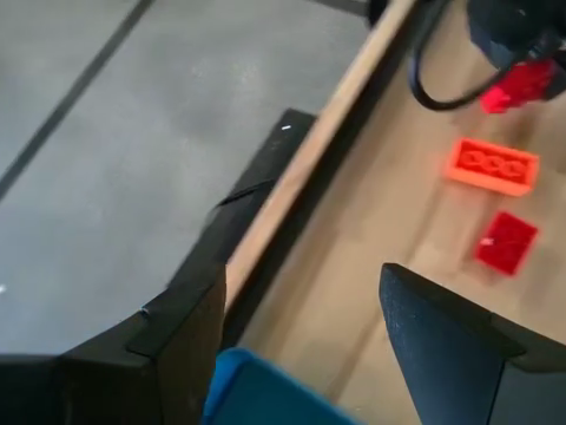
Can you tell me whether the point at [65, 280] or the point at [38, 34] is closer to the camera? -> The point at [65, 280]
